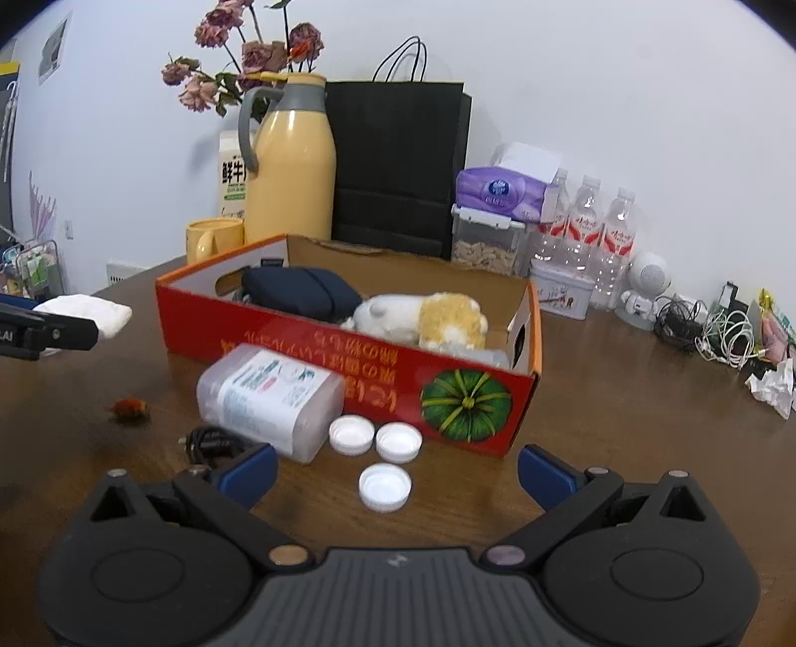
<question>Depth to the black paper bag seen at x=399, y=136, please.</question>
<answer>Maybe 51.3 cm.</answer>
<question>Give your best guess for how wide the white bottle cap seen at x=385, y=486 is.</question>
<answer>That'd be about 3.0 cm.</answer>
